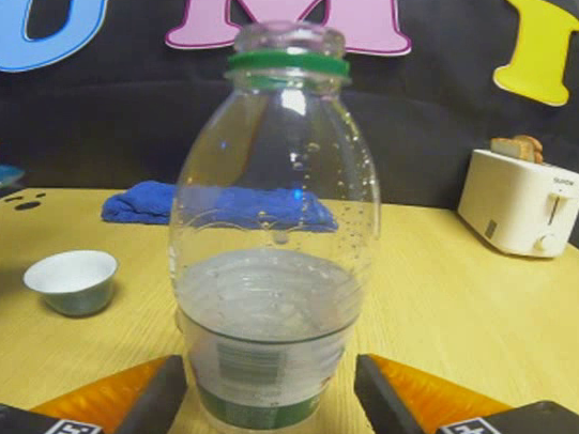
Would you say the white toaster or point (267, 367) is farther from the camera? I'd go with the white toaster.
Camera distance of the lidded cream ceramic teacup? I can't find the lidded cream ceramic teacup in this picture.
